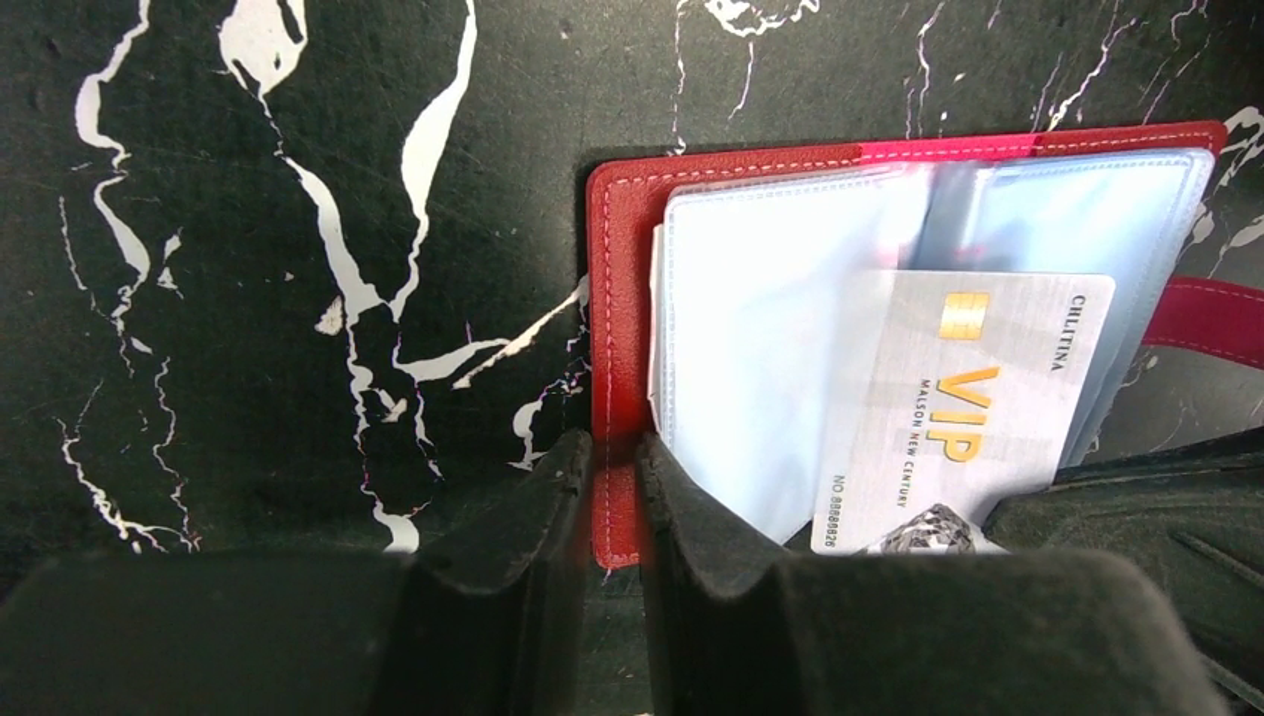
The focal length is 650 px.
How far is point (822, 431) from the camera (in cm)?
15.4
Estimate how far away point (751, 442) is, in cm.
14.9
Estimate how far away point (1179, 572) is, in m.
0.14
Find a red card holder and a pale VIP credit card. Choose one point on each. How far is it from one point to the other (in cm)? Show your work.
Red card holder: pixel (629, 185), depth ≈ 12.1 cm
Pale VIP credit card: pixel (988, 334), depth ≈ 14.1 cm
Gap across the image ≈ 8.4 cm
Depth gap = 14.1 - 12.1 = 2.0 cm
Distance = √(gap across the image² + depth gap²) = √(8.4² + 2.0²) = 8.6 cm
